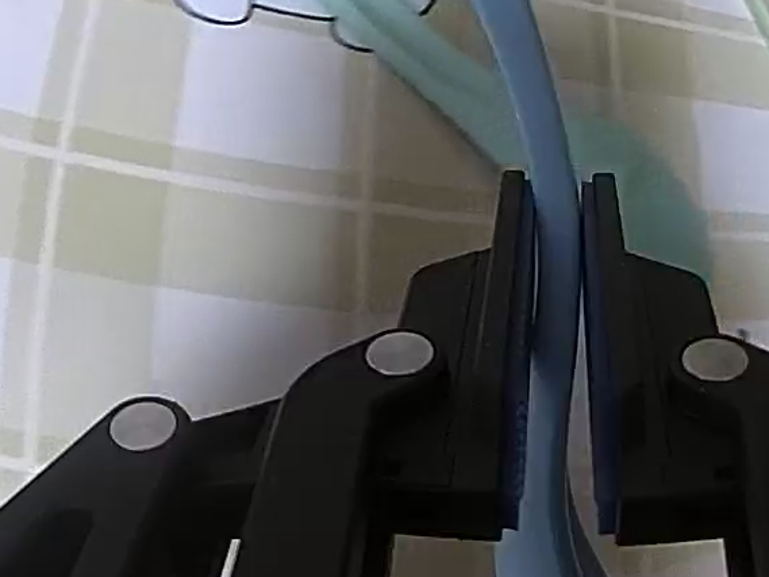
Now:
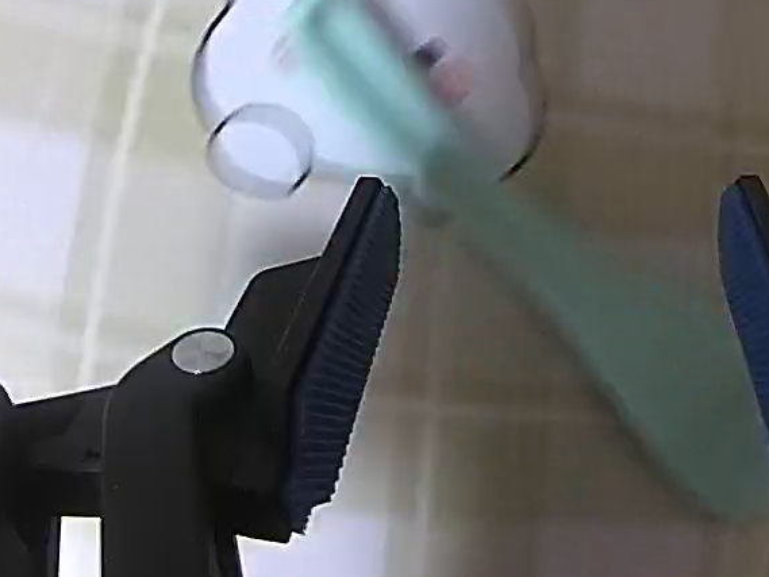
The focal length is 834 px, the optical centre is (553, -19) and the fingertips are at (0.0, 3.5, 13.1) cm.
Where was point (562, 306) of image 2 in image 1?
[476, 123]
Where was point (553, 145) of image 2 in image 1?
out of view
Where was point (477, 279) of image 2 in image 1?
[400, 95]
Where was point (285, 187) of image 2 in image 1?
[238, 18]
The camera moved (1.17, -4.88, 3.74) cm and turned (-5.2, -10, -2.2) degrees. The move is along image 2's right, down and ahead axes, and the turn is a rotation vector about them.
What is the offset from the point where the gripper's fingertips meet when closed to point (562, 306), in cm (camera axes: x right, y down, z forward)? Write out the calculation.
In image 1: (476, 123)
Lens distortion: large, but it has little effect on this depth
Without the rotation = (476, 123) rotated by (5.2, 10, 2.2) degrees = (618, 46)
Shift in y = 46 - 306 = -260 px
Pixels from centre = 46 - (-19) = 65 px
Depth = (focal length * move down - pixels from centre * move ahead) / shift = (834 * (-4.88) - 65 * 3.74) / (-260) = (-4069.92 - 243.1) / (-260) = -4313.02 / (-260) = 16.6 cm
Right of the camera ~ 0.2 cm
Down from the camera ~ 6.8 cm
From the fingertips = (right, down, depth) - fingertips = (0.2, 6.8, 16.6) - (0.0, 3.5, 13.1) = (0.2, 3.3, 3.5) cm
Would closing now pinch that exact spot? no
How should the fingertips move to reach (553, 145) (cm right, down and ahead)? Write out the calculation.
In image 1: out of view, so can't triangulate
Depth ~ 17.0 cm
Right of the camera = (x - centre x) * depth / focal length = (553 - 553) * 17.0 / 834 = 0.0 cm
Down from the camera = (y - centre y) * depth / focal length = (145 - (-19)) * 17.0 / 834 = 3.3 cm
From the fingertips = (right, down, depth) - fingertips = (0.0, 3.3, 17.0) - (0.0, 3.5, 13.1) = (0.0, -0.2, 3.9) cm
Would closing now pinch that exact spot? no
